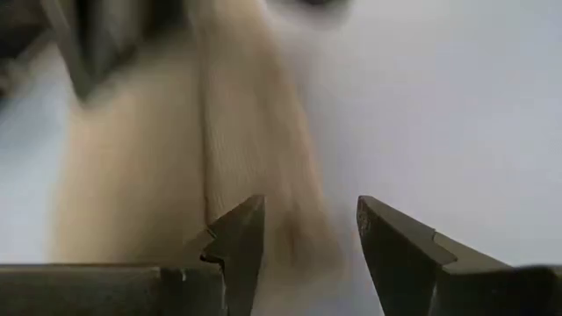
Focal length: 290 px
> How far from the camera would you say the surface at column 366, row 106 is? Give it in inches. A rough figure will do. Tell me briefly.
Looks like 7 inches.
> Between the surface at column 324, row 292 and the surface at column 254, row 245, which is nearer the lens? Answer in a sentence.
The surface at column 254, row 245 is closer to the camera.
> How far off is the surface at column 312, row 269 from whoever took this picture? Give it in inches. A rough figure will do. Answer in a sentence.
It's about 5 inches away.
